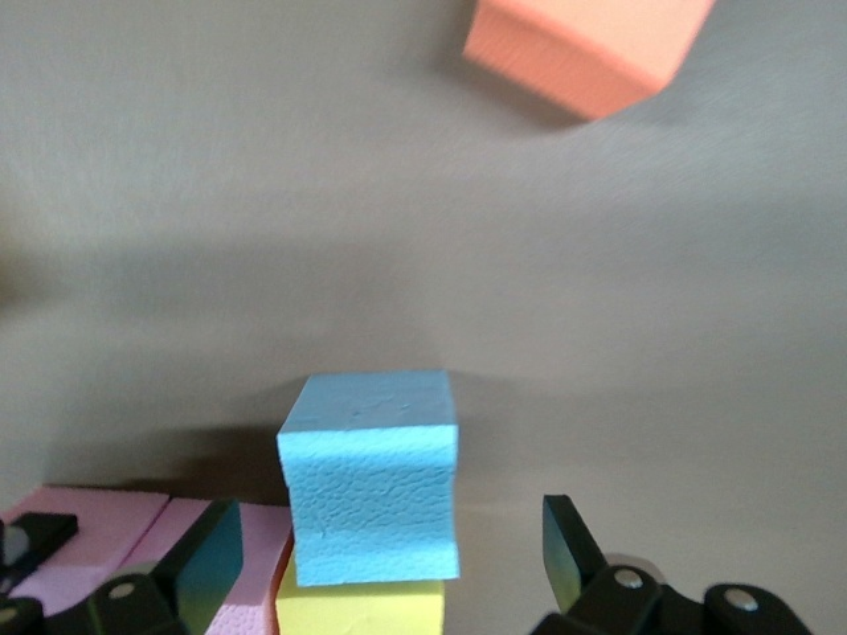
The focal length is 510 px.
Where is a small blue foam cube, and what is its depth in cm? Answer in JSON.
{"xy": [372, 492], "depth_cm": 16.8}
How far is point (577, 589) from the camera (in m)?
0.114
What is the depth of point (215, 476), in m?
0.236
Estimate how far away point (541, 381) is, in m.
0.230
